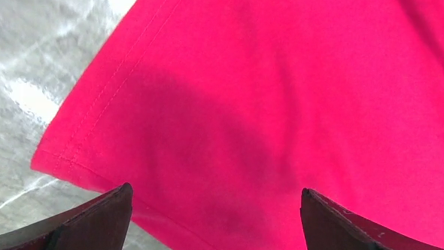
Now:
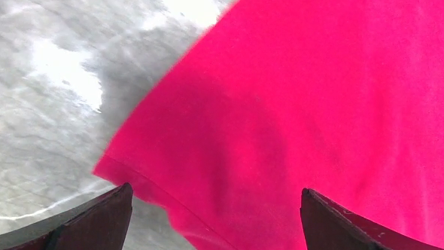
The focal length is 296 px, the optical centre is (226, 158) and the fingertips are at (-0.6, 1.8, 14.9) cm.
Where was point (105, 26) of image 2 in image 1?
[22, 37]
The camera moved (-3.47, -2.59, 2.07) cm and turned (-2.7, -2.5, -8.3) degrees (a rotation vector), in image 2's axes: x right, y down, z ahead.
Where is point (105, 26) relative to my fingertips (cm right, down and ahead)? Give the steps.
In image 1: (22, 37)
Lens distortion: small
With the camera's turn undone = (22, 37) rotated by (2.7, 2.5, 8.3) degrees = (56, -3)
Disparity in x = 56 − 105 = -49 px
Pixels from centre = 56 − 226 = -170 px
Depth = (focal length × move right − pixels from centre × move ahead) / disparity = (296 × (-3.47) − (-170) × 2.07) / (-49) = (-1027.12 − (-351.9)) / (-49) = -675.22 / (-49) = 13.8 cm
Right of the camera = (x − centre x) × depth / focal length = (105 − 226) × 13.8 / 296 = -5.6 cm
Down from the camera = (y − centre y) × depth / focal length = (26 − 158) × 13.8 / 296 = -6.2 cm
From the fingertips = (right, down, depth) − fingertips = (-5.6, -6.2, 13.8) − (-0.6, 1.8, 14.9) = (-5.0, -8.0, -1.1) cm
Between the fingers? no
